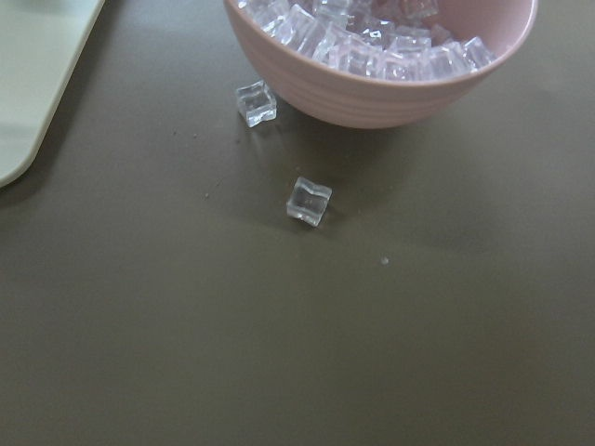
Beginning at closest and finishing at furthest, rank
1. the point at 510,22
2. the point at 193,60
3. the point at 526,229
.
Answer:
the point at 510,22, the point at 526,229, the point at 193,60

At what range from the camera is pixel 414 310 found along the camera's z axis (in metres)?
0.28

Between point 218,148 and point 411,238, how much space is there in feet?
0.49

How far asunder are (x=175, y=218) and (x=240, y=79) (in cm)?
12.4

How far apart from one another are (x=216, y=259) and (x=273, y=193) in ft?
0.20

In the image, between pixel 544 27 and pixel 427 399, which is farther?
pixel 544 27

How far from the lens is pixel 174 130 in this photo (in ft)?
1.01

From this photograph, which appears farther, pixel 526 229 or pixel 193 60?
pixel 193 60

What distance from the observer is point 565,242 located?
1.009ft

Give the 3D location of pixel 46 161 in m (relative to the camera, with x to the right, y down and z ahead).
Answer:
(-0.167, -0.043, 0.288)

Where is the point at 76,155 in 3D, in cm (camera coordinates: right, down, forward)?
(-15.0, -4.7, 29.2)

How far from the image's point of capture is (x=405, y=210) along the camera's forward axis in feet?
1.00

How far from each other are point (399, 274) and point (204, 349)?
13.1 centimetres

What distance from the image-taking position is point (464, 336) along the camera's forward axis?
273 mm

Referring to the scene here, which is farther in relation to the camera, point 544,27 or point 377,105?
point 544,27

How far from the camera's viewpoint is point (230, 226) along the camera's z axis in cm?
28.5

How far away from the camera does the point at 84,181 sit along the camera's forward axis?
0.937ft

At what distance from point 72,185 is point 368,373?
0.22m

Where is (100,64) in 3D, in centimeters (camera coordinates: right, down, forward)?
(-14.8, -12.1, 32.4)

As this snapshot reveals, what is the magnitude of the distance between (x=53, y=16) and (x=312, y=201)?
0.24 meters

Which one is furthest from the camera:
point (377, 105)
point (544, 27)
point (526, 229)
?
point (544, 27)

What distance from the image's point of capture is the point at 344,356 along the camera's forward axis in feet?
0.85

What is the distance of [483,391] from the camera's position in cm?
26.1
